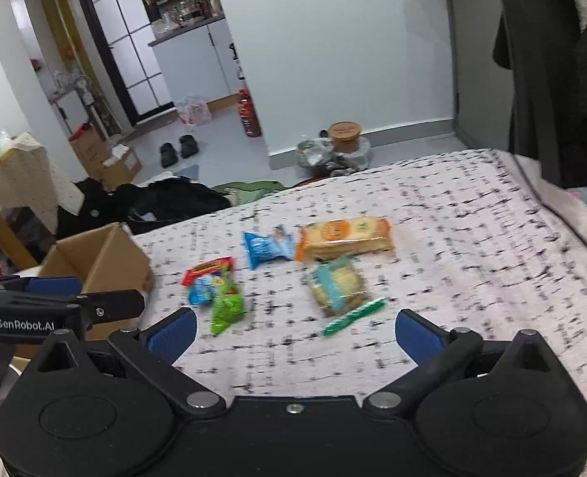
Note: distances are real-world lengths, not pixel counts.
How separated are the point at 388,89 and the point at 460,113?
0.374 metres

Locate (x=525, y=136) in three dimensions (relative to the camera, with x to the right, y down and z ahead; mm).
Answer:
(354, -154, 355)

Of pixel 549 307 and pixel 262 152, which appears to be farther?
pixel 262 152

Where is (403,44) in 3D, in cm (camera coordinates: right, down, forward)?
(47.1, -83.1, 107.7)

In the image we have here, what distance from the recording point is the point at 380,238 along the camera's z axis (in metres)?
0.315

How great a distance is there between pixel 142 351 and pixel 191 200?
3.703 ft

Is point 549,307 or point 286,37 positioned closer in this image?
point 549,307

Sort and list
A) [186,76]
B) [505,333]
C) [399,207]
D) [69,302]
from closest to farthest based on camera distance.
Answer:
[69,302]
[505,333]
[399,207]
[186,76]

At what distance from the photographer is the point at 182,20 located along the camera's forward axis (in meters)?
1.937

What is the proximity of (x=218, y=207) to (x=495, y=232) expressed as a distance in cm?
101.6

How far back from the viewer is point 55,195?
84.8cm

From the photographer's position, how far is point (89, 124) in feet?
5.239

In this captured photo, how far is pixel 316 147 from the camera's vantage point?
48.50 inches

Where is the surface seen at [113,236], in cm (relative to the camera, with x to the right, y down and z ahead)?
(-22.1, -0.2, 33.4)

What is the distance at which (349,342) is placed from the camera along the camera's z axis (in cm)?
26.7

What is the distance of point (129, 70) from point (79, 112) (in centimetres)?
68.6

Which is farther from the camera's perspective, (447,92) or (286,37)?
(447,92)

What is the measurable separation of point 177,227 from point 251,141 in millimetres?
1384

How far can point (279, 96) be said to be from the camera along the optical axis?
127.0 cm

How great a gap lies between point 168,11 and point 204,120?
1.178 meters

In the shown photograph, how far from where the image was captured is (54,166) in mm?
811

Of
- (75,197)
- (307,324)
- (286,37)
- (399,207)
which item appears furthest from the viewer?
(286,37)

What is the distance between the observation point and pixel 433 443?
0.041m
